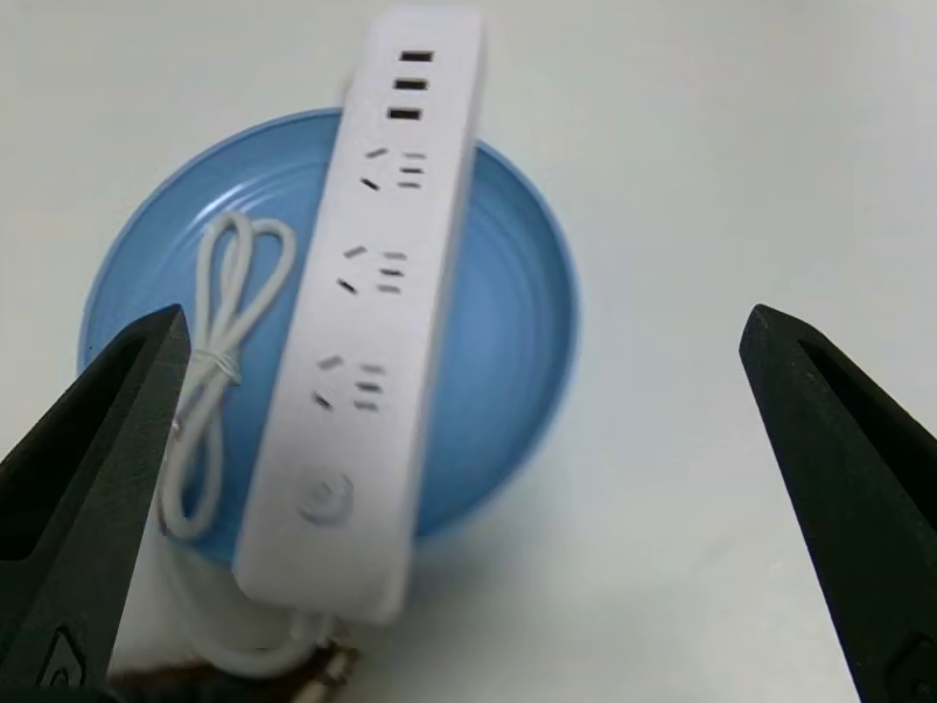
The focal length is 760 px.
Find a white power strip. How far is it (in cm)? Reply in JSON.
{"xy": [336, 482], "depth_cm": 23.1}
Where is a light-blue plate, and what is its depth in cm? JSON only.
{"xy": [258, 175], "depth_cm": 34.8}
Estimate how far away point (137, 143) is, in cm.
38.8
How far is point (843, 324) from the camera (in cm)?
29.4
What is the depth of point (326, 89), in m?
0.384
